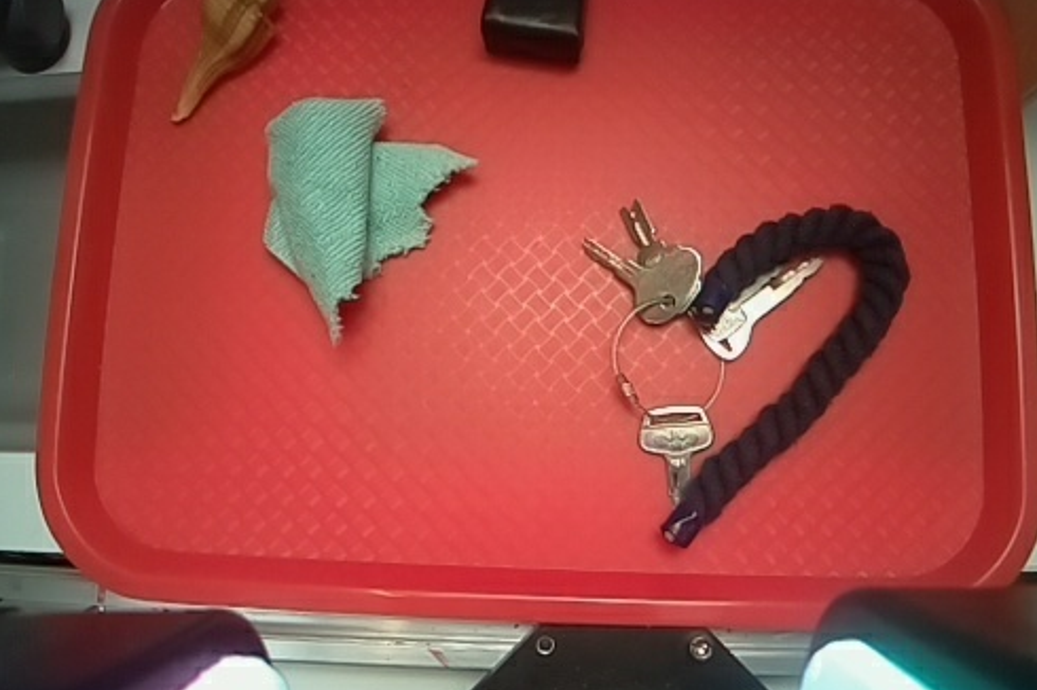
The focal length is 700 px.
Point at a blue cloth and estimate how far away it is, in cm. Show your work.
Position in the image: (346, 204)
Endpoints: (269, 127), (406, 253)
Apparent size = √((406 − 269)² + (253 − 127)²) = 186 px
Physical size ≈ 7.6 cm
Distance = focal length × physical size / apparent size = 700 × 7.6 / 186 = 28.6 cm
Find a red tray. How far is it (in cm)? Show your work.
Position in the image: (508, 521)
Endpoints: (59, 252), (1032, 283)
Apparent size = √((1032 − 59)² + (283 − 252)²) = 973 px
Physical size ≈ 41.6 cm
Distance = focal length × physical size / apparent size = 700 × 41.6 / 973 = 29.9 cm
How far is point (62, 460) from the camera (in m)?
0.288
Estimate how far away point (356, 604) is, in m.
0.279
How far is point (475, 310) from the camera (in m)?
0.298
